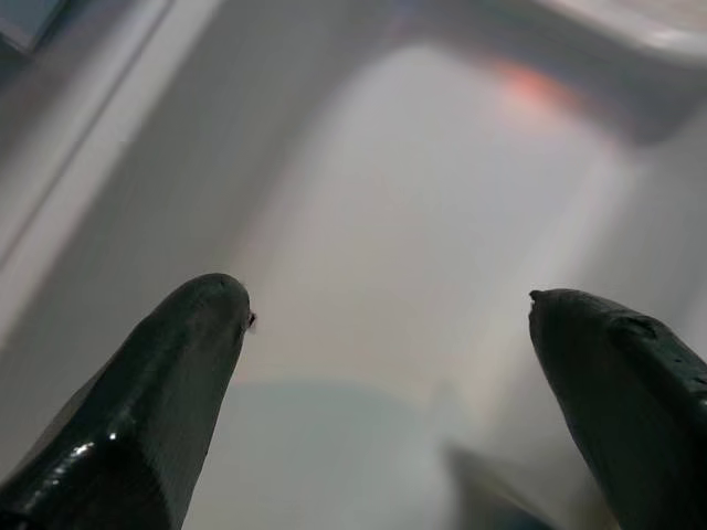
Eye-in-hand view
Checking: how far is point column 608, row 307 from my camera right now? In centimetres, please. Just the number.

8.1

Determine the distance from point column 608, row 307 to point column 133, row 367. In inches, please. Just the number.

3.2

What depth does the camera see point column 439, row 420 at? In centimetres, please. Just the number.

17.6

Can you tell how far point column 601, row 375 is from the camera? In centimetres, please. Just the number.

7.6

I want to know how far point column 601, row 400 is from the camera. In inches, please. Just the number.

3.0

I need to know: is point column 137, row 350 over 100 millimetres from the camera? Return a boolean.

False

